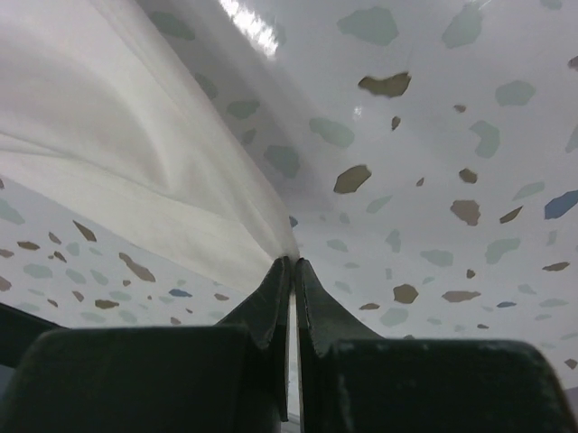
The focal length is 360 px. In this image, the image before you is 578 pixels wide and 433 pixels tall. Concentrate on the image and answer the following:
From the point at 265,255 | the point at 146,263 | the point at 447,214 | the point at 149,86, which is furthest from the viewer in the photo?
the point at 146,263

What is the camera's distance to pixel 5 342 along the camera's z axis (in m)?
0.312

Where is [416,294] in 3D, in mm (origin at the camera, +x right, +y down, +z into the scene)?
(77, 46, 227)

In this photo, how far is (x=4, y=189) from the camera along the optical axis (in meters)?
0.192

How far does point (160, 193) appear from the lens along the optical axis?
18.3 centimetres

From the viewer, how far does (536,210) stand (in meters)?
0.174

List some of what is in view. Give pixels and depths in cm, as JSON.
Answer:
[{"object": "cloth", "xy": [118, 153], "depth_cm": 16.7}]

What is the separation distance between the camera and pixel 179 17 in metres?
0.127

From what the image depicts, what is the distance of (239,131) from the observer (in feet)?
0.514

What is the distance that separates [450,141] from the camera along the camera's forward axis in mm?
152

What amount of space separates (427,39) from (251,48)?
6.4 centimetres

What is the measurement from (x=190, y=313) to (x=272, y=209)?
0.441 ft

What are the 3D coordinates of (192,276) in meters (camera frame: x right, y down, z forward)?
(-0.068, 0.036, 0.232)

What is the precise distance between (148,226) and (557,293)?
24.9cm

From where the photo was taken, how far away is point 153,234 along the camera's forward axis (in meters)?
0.205

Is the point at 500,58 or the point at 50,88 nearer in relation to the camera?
the point at 500,58

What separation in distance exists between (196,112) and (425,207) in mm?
118

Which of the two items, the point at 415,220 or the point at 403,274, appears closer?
the point at 415,220
